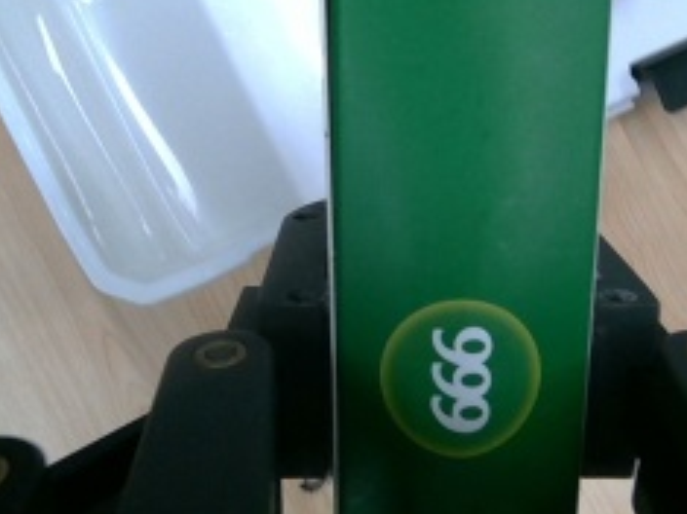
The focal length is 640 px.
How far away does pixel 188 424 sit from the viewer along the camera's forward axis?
64 millimetres

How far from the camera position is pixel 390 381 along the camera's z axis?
0.241 ft

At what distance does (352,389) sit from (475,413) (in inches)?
0.57

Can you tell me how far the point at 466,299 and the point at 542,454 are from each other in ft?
0.071

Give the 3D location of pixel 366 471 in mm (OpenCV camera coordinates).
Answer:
(3, 25, 77)

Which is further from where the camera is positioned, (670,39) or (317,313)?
(670,39)

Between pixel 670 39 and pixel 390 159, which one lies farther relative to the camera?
pixel 670 39

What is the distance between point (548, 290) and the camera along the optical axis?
0.229 ft

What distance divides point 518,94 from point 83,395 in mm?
339

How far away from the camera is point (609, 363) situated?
0.079 metres

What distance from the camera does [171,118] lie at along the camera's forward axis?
1.143 ft

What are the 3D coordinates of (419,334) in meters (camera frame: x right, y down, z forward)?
(0.009, 0.009, 0.072)

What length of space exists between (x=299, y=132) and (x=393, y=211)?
0.294m

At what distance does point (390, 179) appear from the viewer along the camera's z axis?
0.067m

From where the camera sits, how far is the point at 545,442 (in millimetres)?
75

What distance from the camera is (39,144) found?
224 mm

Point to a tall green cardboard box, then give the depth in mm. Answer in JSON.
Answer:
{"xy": [469, 232], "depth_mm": 68}

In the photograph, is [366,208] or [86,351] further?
[86,351]
